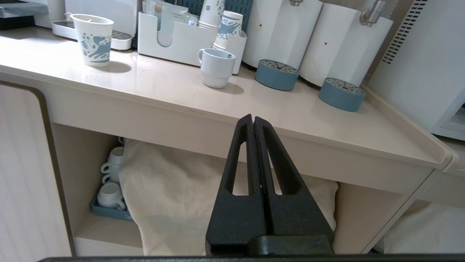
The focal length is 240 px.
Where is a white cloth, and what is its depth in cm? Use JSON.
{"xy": [170, 177], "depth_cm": 72.5}
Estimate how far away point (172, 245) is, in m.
0.716
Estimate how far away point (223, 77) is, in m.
0.546
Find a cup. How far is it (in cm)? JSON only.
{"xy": [217, 60], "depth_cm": 51.6}
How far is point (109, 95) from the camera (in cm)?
43.8
